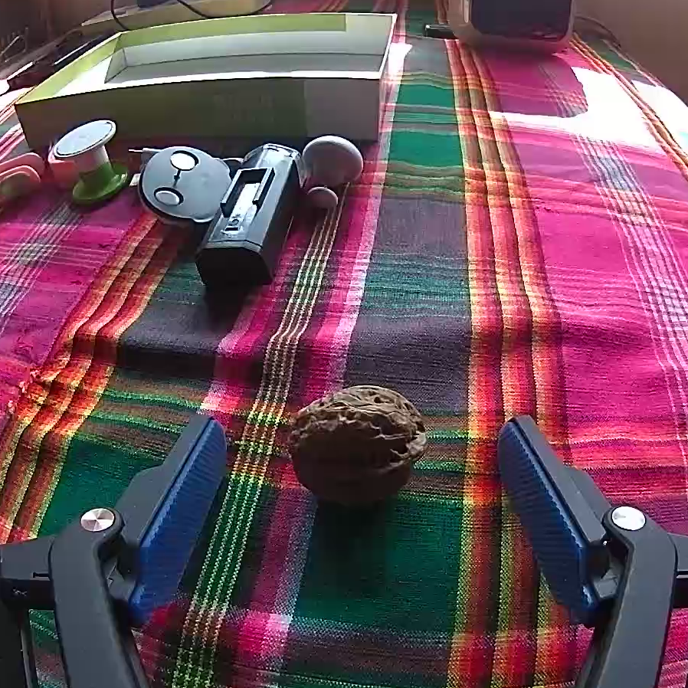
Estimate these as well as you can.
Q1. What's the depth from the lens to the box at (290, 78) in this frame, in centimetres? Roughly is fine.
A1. I'd estimate 22 centimetres.

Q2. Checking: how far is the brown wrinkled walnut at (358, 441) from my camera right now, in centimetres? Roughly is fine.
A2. Approximately 10 centimetres.

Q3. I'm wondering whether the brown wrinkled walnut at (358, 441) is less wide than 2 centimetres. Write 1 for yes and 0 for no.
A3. 0

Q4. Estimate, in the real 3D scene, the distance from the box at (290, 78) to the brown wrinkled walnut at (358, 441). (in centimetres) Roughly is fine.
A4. 19 centimetres

